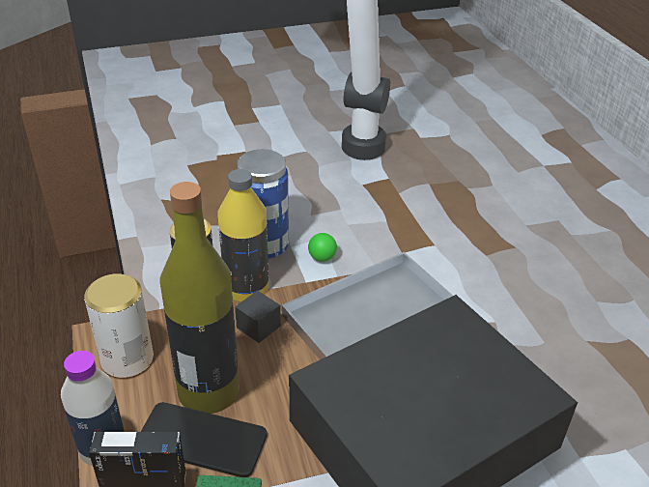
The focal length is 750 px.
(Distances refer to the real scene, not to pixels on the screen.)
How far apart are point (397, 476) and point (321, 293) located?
0.351 metres

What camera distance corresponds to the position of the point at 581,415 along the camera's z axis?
0.905m

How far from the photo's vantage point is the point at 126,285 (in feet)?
2.902

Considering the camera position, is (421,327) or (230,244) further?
(230,244)

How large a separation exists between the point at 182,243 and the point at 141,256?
38.1cm

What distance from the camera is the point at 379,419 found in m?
0.789

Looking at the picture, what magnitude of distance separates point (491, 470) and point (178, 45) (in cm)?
122.0

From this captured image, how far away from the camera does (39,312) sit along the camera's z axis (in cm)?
231.3

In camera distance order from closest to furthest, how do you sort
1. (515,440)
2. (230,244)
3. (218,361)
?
1. (515,440)
2. (218,361)
3. (230,244)

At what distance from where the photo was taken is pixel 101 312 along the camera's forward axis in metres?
0.856

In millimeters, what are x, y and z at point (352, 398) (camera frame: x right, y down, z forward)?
(31, 168, 810)

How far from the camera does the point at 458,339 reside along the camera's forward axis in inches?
34.68

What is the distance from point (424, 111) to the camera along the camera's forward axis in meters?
1.462

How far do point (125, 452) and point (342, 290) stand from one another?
405mm

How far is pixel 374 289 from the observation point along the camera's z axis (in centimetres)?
106.3

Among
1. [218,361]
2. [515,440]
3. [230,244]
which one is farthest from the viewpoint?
[230,244]

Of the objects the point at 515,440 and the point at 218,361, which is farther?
the point at 218,361

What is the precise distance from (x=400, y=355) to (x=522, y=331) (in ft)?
0.769

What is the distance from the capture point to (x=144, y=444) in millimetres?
768

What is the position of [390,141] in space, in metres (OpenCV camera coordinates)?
(0.121, -0.187, 1.375)

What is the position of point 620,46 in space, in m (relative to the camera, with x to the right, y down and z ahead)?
(0.531, -0.353, 1.348)

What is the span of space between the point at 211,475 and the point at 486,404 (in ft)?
0.999
